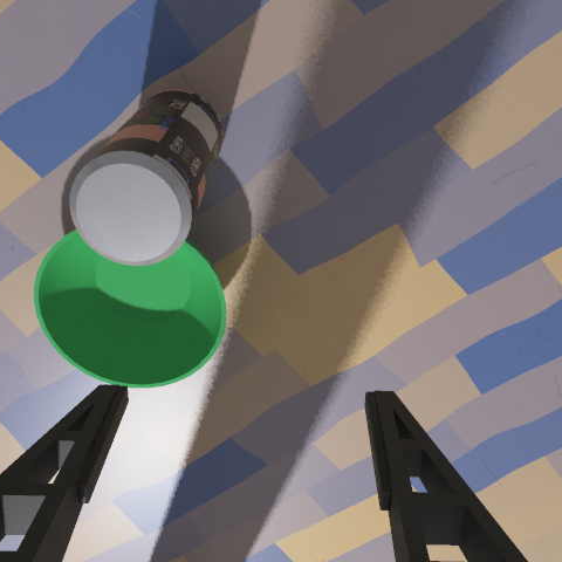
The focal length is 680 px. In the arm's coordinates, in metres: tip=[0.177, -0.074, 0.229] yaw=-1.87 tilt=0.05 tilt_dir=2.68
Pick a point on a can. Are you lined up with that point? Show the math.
Can: at (148, 179)
Spot straight below the gripper: (281, 117)
Error right in the image ~ -0.052 m
Error up in the image ~ 0.005 m (as if seen from straight overhead; perspective puts the point's pixel below the landing spot)
Image right, in the arm's axes = (cos(yaw), sin(yaw)) = (cos(-1.87), sin(-1.87)) = (-0.295, -0.956)
Image up, in the arm's axes = (-sin(yaw), cos(yaw)) = (0.956, -0.295)
Move = error right * image right + error up * image up = -0.052 * (-0.295, -0.956) + 0.005 * (0.956, -0.295) = (0.020, 0.048) m
New position = tip + move = (0.177, -0.074) + (0.020, 0.048) = (0.197, -0.026) m
Distance to move = sqrt(0.020**2 + 0.048**2) = 0.052 m
Lined up (within 0.02 m)? 0.052 >= 0.02, so no
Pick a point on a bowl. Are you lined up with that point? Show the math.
Bowl: at (130, 313)
Spot straight below the gripper: (281, 117)
Error right in the image ~ -0.100 m
Error up in the image ~ -0.135 m
Image right, in the arm's axes = (cos(yaw), sin(yaw)) = (cos(-1.87), sin(-1.87)) = (-0.295, -0.956)
Image up, in the arm's axes = (-sin(yaw), cos(yaw)) = (0.956, -0.295)
Move = error right * image right + error up * image up = -0.100 * (-0.295, -0.956) + (-0.135) * (0.956, -0.295) = (-0.100, 0.135) m
New position = tip + move = (0.177, -0.074) + (-0.100, 0.135) = (0.077, 0.061) m
Distance to move = sqrt((-0.100)**2 + 0.135**2) = 0.168 m
Lined up (within 0.02 m)? 0.168 >= 0.02, so no
